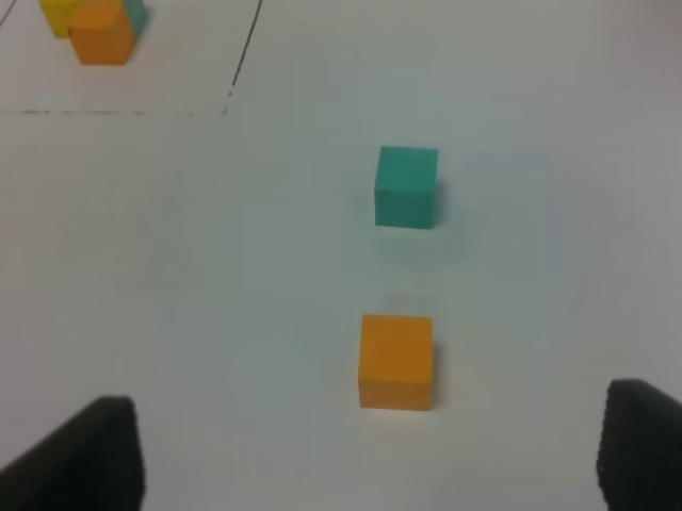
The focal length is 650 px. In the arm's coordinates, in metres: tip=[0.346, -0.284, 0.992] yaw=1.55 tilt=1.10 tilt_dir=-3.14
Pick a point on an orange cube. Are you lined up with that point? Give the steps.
Orange cube: pixel (396, 361)
Going straight down, the gripper lands: below the picture
Error right in the picture: about 0.027 m
Error up in the picture: about 0.130 m
Picture right, in the arm's axes = (cos(yaw), sin(yaw)) = (cos(1.55), sin(1.55)) = (0.021, 1.000)
Picture up, in the arm's axes = (-sin(yaw), cos(yaw)) = (-1.000, 0.021)
Move = error right * picture right + error up * picture up = 0.027 * (0.021, 1.000) + 0.130 * (-1.000, 0.021) = (-0.129, 0.030) m
Goal = tip + move = (0.346, -0.284) + (-0.129, 0.030) = (0.217, -0.254) m
Distance to move = sqrt((-0.129)^2 + 0.030^2) = 0.132 m
Lined up (within 0.02 m)? 0.132 >= 0.02, so no
